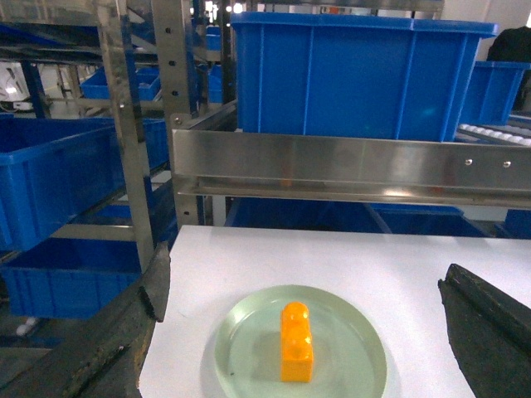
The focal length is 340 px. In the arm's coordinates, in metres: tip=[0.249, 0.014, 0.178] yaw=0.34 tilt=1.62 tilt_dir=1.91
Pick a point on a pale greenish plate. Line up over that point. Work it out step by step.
Pale greenish plate: pixel (241, 349)
Going straight down, the gripper lands: below the picture
Error right in the picture ~ -0.036 m
Error up in the picture ~ 0.172 m
Picture right, in the arm's axes = (cos(yaw), sin(yaw)) = (cos(0.34), sin(0.34)) = (0.943, 0.333)
Picture up, in the arm's axes = (-sin(yaw), cos(yaw)) = (-0.333, 0.943)
Move = error right * picture right + error up * picture up = -0.036 * (0.943, 0.333) + 0.172 * (-0.333, 0.943) = (-0.091, 0.150) m
New position = tip + move = (0.249, 0.014) + (-0.091, 0.150) = (0.158, 0.164) m
Distance to move = sqrt((-0.091)**2 + 0.150**2) = 0.175 m
Already lined up (within 0.02 m)? 0.175 >= 0.02, so no
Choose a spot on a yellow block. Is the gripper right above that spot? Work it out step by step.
Yellow block: pixel (296, 342)
Going straight down, the gripper lands: below the picture
Error right in the picture ~ 0.020 m
Error up in the picture ~ 0.141 m
Picture right, in the arm's axes = (cos(yaw), sin(yaw)) = (cos(0.34), sin(0.34)) = (0.943, 0.333)
Picture up, in the arm's axes = (-sin(yaw), cos(yaw)) = (-0.333, 0.943)
Move = error right * picture right + error up * picture up = 0.020 * (0.943, 0.333) + 0.141 * (-0.333, 0.943) = (-0.028, 0.140) m
New position = tip + move = (0.249, 0.014) + (-0.028, 0.140) = (0.221, 0.154) m
Distance to move = sqrt((-0.028)**2 + 0.140**2) = 0.143 m
Lined up (within 0.02 m)? 0.143 >= 0.02, so no
